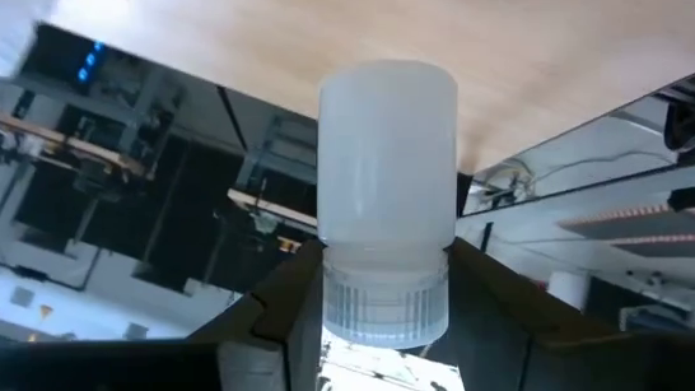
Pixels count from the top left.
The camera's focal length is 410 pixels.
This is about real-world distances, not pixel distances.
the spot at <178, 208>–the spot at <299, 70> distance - 119 in
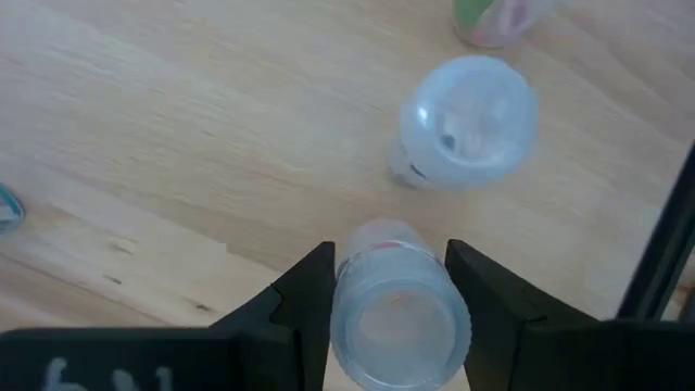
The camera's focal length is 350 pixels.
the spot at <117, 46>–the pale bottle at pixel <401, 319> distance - 6 in
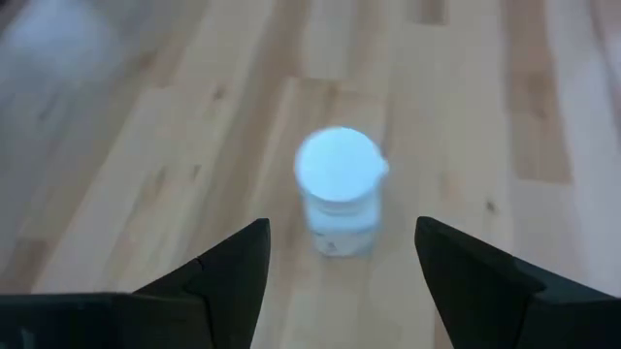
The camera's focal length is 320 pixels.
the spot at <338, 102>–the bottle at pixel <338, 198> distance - 6 in
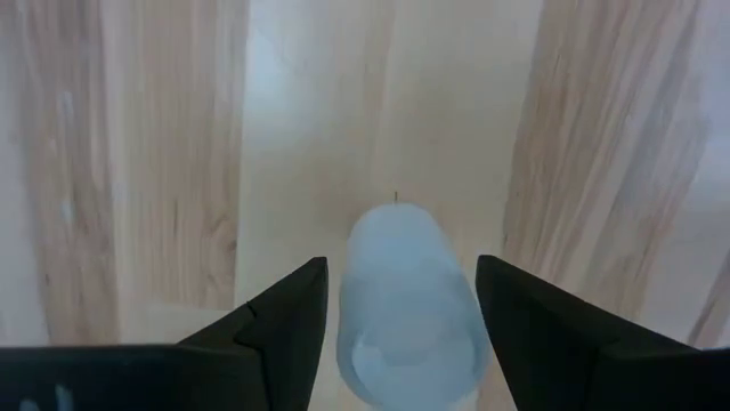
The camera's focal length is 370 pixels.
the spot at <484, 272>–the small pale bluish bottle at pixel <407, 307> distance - 1 in
